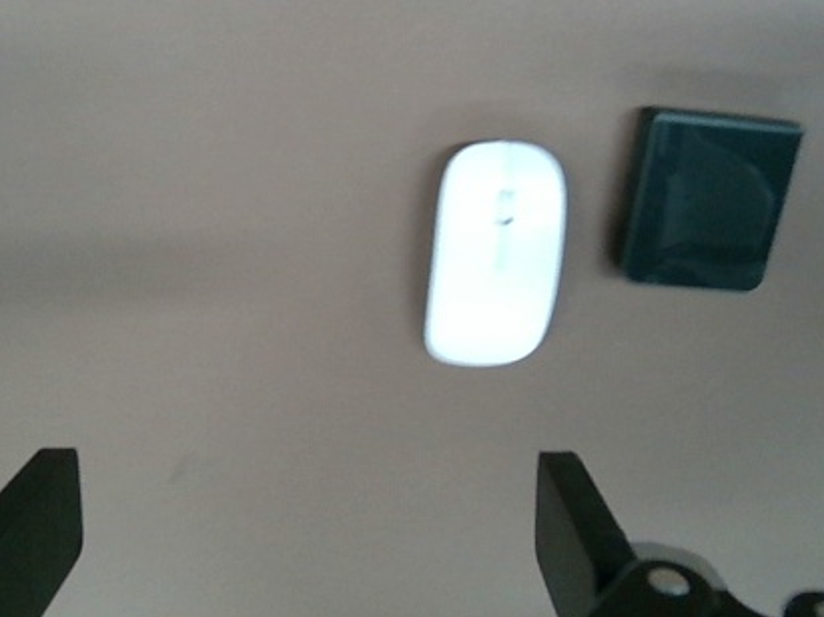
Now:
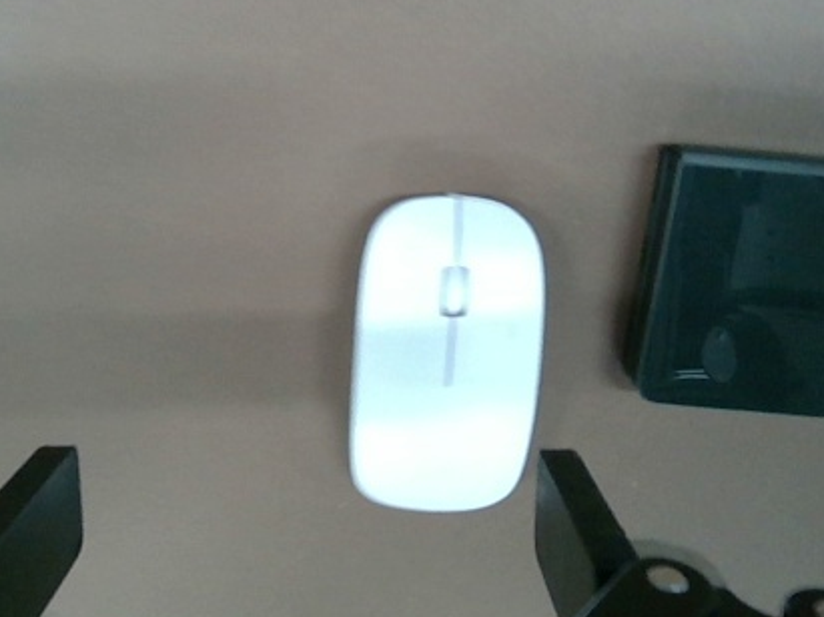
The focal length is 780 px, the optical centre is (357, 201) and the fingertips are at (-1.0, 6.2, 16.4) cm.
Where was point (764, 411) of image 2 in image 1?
[705, 289]
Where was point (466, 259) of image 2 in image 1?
[513, 185]
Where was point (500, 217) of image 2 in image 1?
[535, 156]
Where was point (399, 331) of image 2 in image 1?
[467, 236]
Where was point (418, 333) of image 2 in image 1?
[479, 238]
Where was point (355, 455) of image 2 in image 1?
[429, 326]
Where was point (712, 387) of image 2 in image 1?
[671, 274]
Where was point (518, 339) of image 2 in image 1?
[546, 240]
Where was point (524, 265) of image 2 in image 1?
[550, 189]
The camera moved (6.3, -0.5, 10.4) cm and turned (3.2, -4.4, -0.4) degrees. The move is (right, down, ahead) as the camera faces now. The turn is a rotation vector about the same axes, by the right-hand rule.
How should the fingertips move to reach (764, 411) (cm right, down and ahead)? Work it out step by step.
Same point in image 1: (705, 289)
Lens distortion: small
Without the rotation = (705, 289) rotated by (-3.2, 4.4, 0.4) degrees = (782, 341)
Disparity in y = 341 − 411 = -70 px
Pixels from centre = 341 − 201 = 140 px
Depth = (focal length × move down − pixels from centre × move ahead) / disparity = (780 × (-0.5) − 140 × 10.4) / (-70) = (-390 − 1456) / (-70) = -1846 / (-70) = 26.4 cm
Right of the camera ≈ 13.9 cm
Down from the camera ≈ 7.2 cm
From the fingertips = (right, down, depth) − fingertips = (13.9, 7.2, 26.4) − (-1.0, 6.2, 16.4) = (14.9, 1.0, 10.0) cm
Between the fingers? no
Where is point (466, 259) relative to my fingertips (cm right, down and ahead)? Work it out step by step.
Same point in image 1: (513, 185)
Lens distortion: small
Without the rotation = (513, 185) rotated by (-3.2, 4.4, 0.4) degrees = (576, 230)
Disparity in x = 576 − 466 = 110 px
Pixels from centre = 576 − 357 = 219 px
Depth = (focal length × move right − pixels from centre × move ahead) / disparity = (780 × 6.3 − 219 × 10.4) / 110 = (4914 − 2277.6) / 110 = 2636.4 / 110 = 24.0 cm
Right of the camera = (x − centre x) × depth / focal length = (466 − 357) × 24.0 / 780 = 3.4 cm
Down from the camera = (y − centre y) × depth / focal length = (259 − 201) × 24.0 / 780 = 1.8 cm
From the fingertips = (right, down, depth) − fingertips = (3.4, 1.8, 24.0) − (-1.0, 6.2, 16.4) = (4.4, -4.4, 7.6) cm
Between the fingers? no
